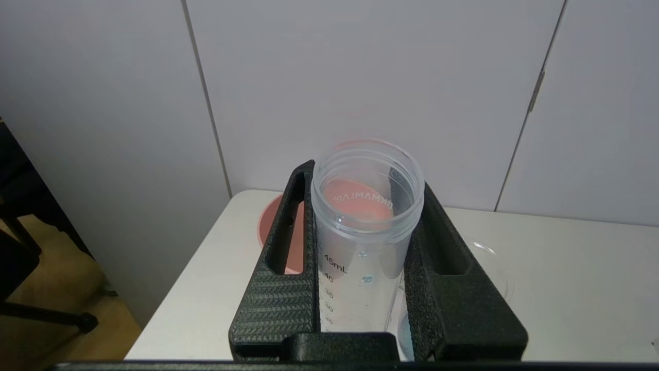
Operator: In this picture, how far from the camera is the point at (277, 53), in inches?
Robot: 15.3 inches.
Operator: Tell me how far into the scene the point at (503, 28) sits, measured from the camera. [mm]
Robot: 335 millimetres.
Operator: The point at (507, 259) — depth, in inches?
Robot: 15.8 inches.
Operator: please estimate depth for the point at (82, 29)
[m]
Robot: 0.411 metres.
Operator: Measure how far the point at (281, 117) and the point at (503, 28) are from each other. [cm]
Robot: 27.1 centimetres.
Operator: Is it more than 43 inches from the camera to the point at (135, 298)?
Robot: No.
